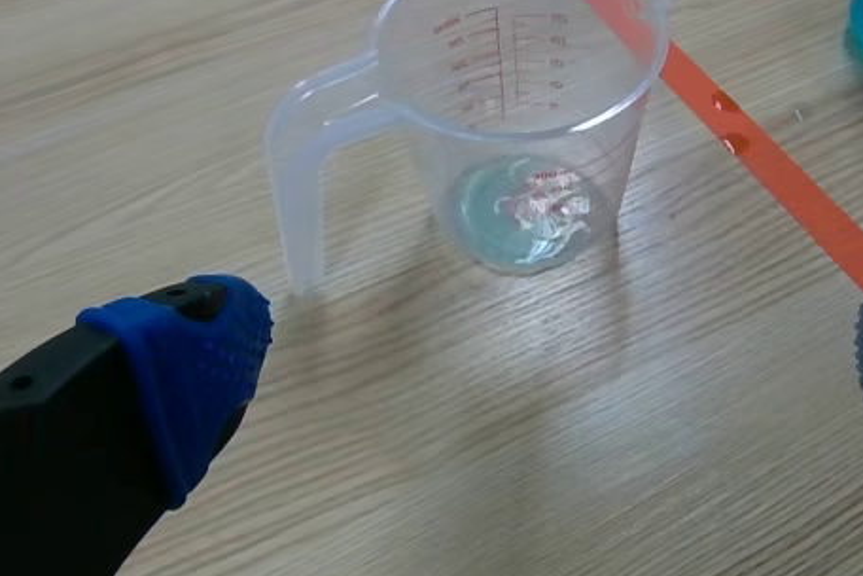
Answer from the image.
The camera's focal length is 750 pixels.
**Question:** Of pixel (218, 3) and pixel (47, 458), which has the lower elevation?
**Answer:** Pixel (218, 3) is lower.

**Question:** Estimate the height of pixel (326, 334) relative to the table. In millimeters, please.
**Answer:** It's 0 mm up.

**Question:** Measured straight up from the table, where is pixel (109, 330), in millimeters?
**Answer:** It's 166 mm up.

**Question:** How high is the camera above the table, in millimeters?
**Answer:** It's 238 mm up.

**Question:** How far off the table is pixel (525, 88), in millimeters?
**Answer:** Its height is 33 mm.

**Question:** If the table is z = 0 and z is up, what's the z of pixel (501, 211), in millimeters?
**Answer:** It's 43 mm up.

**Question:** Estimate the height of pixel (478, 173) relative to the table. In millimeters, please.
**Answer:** Its height is 68 mm.

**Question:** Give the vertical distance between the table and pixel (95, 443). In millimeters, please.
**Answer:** It's 163 mm up.

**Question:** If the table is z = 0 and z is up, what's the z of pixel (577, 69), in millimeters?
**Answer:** It's 46 mm up.

